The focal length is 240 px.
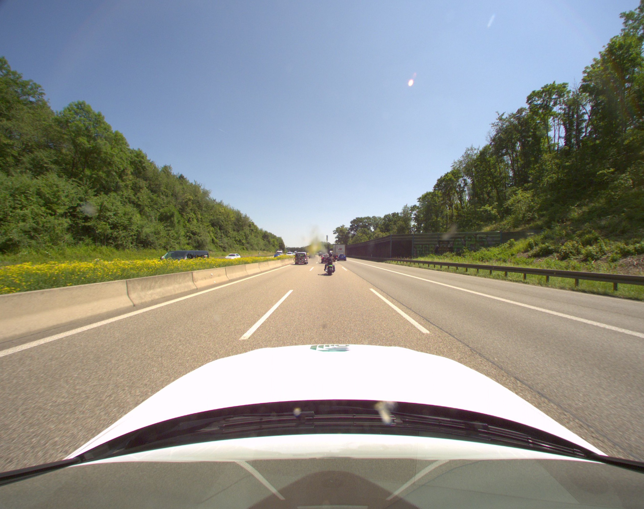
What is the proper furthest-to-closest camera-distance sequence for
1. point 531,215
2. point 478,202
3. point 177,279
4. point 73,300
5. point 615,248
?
point 478,202 → point 531,215 → point 615,248 → point 177,279 → point 73,300

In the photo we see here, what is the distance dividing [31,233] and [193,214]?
54.3 m

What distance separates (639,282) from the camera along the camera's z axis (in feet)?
26.1

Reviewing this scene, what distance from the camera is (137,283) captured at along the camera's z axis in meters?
7.63

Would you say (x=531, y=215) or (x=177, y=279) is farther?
(x=531, y=215)

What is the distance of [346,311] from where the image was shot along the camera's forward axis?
628 cm

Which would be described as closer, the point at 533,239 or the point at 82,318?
the point at 82,318

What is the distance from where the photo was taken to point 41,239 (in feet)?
84.9

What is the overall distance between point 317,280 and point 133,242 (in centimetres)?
4375

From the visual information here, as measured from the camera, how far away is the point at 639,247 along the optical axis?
16.6 meters

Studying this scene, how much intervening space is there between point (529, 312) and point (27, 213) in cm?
4211

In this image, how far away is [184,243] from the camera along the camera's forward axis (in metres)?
56.9

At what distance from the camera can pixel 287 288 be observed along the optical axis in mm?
10740

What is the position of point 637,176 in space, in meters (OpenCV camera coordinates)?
(34.80, -8.51, 26.97)

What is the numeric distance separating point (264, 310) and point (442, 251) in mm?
35984

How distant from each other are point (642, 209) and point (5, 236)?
60360 millimetres

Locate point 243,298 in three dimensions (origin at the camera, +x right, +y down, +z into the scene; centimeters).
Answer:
(-284, 155, 829)

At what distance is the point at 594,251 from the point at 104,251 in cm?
5240

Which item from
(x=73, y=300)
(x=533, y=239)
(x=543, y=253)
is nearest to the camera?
(x=73, y=300)

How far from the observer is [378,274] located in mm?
17523

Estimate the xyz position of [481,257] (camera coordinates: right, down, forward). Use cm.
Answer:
(1840, 55, 2853)

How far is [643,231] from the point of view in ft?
61.2

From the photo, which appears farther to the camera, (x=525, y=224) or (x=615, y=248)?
(x=525, y=224)
